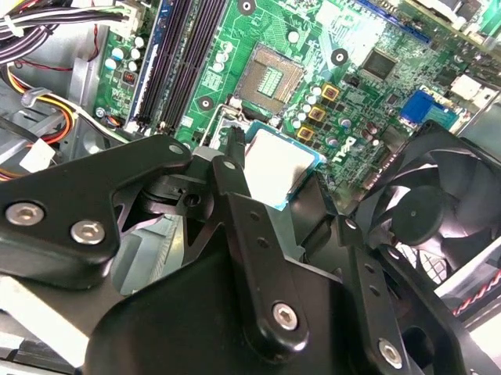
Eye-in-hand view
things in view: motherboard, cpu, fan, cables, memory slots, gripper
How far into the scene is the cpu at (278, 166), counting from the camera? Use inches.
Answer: 5.9
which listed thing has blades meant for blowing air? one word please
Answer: fan
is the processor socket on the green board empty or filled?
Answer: empty, no chip in it
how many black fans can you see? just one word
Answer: one
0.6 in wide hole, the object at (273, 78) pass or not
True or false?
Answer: false
